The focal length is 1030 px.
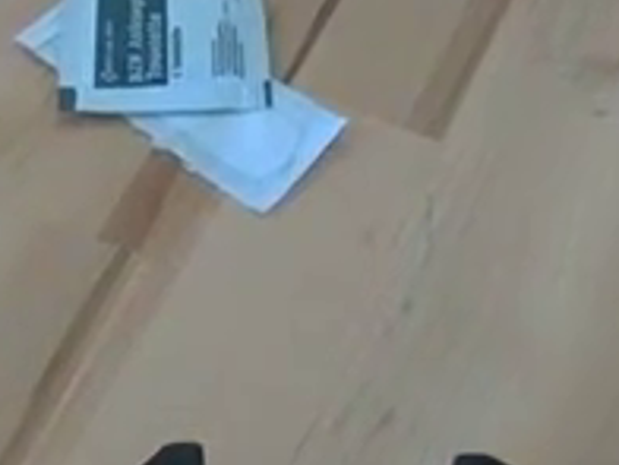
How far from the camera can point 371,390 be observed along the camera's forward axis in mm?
234

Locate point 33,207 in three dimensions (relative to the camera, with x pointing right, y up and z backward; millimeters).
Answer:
(-70, 6, -257)

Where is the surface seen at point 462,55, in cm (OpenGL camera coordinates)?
(4.1, 4.8, -28.7)

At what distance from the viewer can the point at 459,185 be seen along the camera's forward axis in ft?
0.868

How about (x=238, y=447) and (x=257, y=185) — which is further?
(x=257, y=185)

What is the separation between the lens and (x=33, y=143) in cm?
26.7

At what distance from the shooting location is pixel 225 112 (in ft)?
0.894

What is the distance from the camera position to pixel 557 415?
232 mm

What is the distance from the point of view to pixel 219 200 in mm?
260

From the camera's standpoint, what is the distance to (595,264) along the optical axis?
254 millimetres

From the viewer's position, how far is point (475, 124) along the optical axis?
0.274m

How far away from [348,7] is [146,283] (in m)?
0.102

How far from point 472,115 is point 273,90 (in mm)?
53

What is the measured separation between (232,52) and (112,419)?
10.7 centimetres

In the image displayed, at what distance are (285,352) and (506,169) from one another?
3.02 inches

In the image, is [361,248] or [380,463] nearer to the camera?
[380,463]

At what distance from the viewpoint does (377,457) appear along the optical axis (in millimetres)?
226

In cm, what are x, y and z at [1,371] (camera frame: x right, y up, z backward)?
(-7.2, -3.2, -23.3)

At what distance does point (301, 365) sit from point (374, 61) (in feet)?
0.305

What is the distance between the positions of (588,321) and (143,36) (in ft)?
0.456
